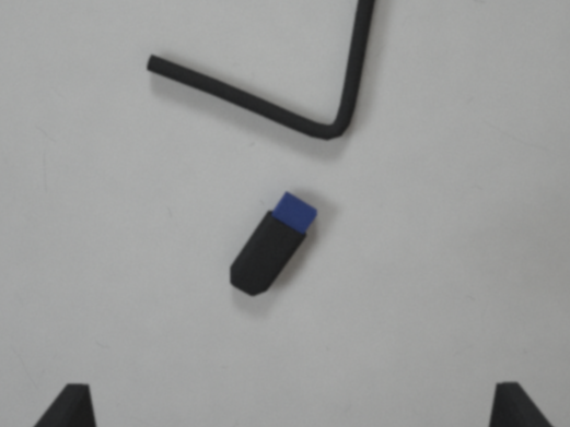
point (74, 194) depth from viewpoint: 237 mm
point (57, 293) compared to point (340, 117), nearer: point (340, 117)
camera depth of the plug near (271, 245): 230 mm
